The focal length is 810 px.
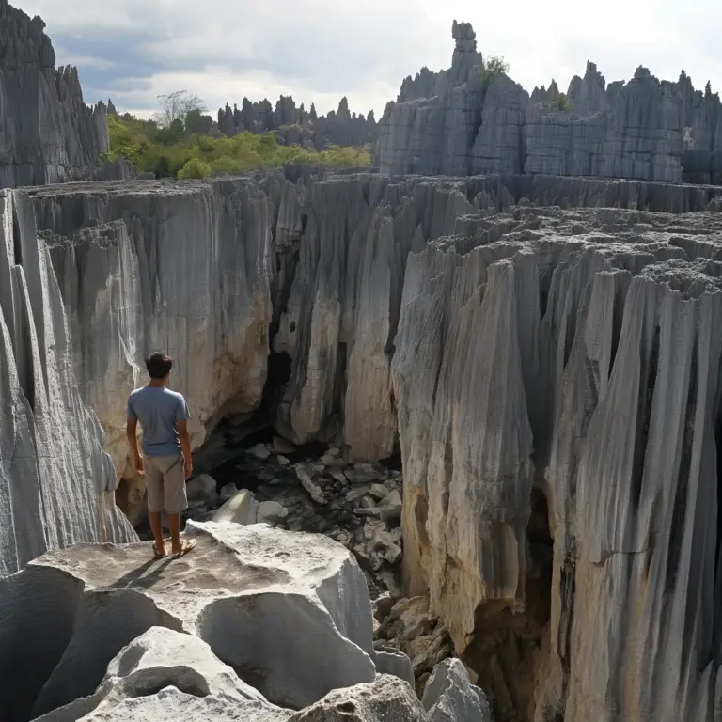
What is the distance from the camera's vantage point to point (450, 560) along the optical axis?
7645 millimetres

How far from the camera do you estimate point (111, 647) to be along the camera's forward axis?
3811 millimetres

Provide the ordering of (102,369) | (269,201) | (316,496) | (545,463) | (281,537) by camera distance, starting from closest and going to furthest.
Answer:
(281,537) → (545,463) → (102,369) → (316,496) → (269,201)

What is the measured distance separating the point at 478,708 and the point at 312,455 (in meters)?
10.2

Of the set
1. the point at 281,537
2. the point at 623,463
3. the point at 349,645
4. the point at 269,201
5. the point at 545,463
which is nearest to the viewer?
the point at 349,645

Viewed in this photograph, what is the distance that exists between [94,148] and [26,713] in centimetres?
2533

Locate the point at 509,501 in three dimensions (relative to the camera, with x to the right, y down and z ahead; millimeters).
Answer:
(1222, 1160, 6707)

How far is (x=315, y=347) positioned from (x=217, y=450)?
7.82ft

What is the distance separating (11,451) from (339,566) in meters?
2.13

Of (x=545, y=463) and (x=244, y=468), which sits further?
(x=244, y=468)

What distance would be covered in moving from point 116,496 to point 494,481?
475cm

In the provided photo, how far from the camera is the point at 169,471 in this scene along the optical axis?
14.5 ft

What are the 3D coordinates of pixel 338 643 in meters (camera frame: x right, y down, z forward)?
(-0.10, 1.29, 3.71)

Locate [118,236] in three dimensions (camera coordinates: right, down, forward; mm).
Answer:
(-2585, -1330, 8680)

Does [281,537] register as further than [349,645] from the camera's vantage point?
Yes

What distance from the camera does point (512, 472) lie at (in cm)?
659

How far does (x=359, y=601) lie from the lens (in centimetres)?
423

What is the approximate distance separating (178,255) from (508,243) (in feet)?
16.9

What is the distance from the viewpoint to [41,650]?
4020 mm

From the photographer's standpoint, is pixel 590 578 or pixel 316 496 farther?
pixel 316 496

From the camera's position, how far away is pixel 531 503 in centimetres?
691

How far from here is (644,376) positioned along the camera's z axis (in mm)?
5246

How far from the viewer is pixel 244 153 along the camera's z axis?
32.3 meters
